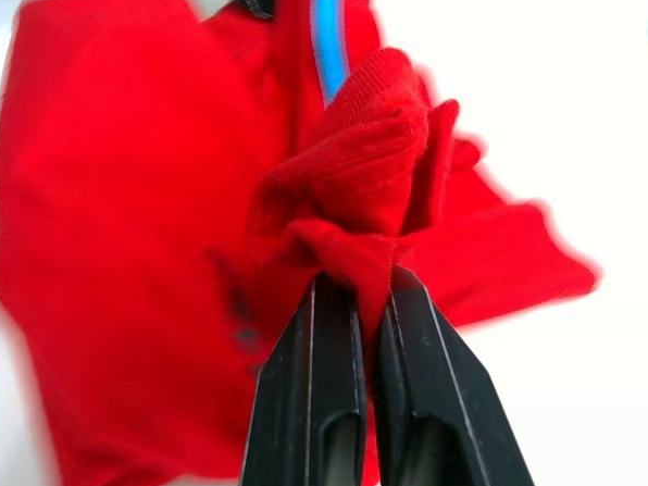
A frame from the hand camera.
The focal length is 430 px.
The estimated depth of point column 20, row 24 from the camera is 17.6 cm.
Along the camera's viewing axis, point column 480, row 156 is 23.3 cm out.
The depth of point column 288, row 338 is 6.6 cm.
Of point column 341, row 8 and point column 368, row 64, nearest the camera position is point column 368, row 64.
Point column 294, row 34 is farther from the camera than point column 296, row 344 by 12.7 cm.
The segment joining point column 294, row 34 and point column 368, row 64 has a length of 12.5 cm.
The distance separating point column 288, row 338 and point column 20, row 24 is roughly 19.2 cm.
